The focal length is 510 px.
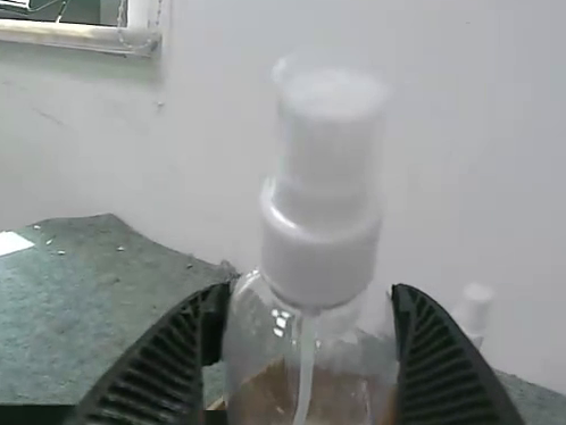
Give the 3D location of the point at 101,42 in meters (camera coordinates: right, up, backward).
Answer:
(-0.240, 0.226, -0.697)

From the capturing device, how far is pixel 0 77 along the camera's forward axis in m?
0.887

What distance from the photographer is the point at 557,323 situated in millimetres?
434

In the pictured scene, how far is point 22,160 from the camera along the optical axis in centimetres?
89.9

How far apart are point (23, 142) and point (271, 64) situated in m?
0.525

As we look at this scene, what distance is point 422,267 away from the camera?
502 millimetres

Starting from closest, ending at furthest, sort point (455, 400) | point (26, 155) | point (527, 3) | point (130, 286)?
1. point (455, 400)
2. point (527, 3)
3. point (130, 286)
4. point (26, 155)

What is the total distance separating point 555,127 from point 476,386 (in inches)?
15.22

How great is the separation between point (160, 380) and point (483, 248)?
1.377 ft

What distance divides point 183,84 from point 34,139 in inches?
13.91

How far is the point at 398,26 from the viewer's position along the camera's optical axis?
476 millimetres

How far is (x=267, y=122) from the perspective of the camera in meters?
0.590

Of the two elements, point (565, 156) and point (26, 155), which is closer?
point (565, 156)

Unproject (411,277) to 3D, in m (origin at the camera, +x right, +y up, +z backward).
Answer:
(0.131, -0.066, -0.514)

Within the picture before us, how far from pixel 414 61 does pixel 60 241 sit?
1.558 ft

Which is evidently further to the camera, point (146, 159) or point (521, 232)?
point (146, 159)

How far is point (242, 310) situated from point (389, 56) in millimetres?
424

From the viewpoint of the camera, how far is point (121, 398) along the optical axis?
8.9cm

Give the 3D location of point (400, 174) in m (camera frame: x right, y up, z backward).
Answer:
(0.118, 0.038, -0.504)

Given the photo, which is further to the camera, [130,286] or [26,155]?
[26,155]

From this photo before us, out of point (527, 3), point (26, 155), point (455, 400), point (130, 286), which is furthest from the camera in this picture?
point (26, 155)

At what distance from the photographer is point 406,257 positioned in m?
0.510

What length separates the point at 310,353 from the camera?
0.116 m
